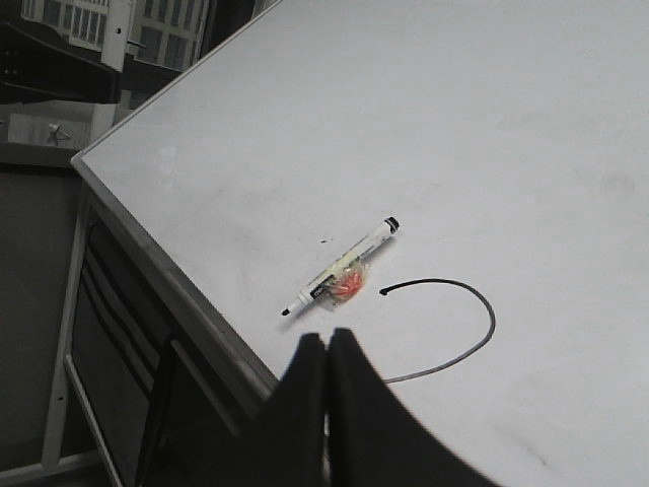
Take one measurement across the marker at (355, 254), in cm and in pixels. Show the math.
Actual size ≈ 13.7 cm
Edges: (282, 315), (396, 221)
Apparent size = √((396 − 282)² + (315 − 221)²) = 148 px
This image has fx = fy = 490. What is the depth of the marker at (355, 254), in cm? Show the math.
Depth = focal length × actual size / apparent size = 490 × 13.7 / 148 = 45.4 cm
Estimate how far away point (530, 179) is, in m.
0.459
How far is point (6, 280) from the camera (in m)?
0.982
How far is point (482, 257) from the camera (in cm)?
42.6
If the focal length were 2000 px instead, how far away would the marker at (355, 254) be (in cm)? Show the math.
Depth = focal length × actual size / apparent size = 2000 × 13.7 / 148 = 185.1 cm
